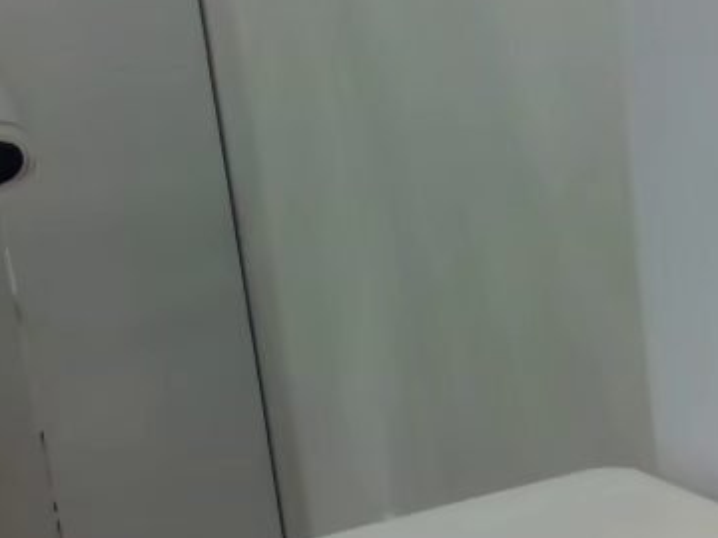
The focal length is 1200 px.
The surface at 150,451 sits 80.3 in from the camera.
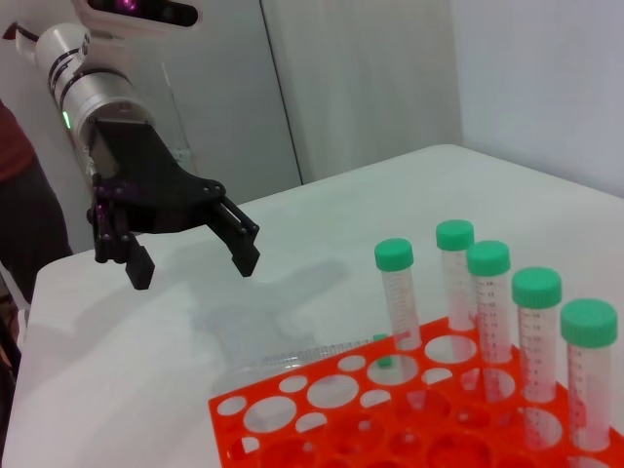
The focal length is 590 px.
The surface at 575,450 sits 10.1 in from the camera.
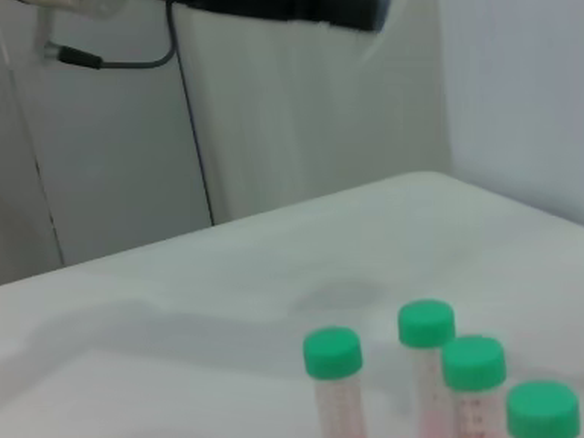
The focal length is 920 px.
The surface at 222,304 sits 27.8 in from the camera.
